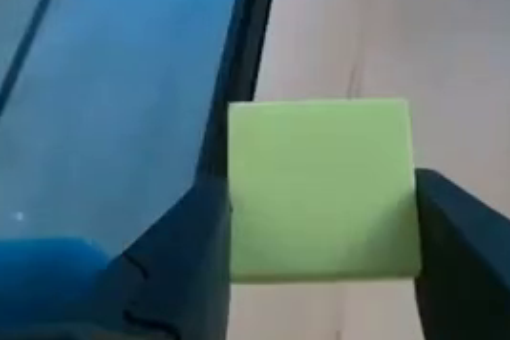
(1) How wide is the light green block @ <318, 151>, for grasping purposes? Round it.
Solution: 1 inch
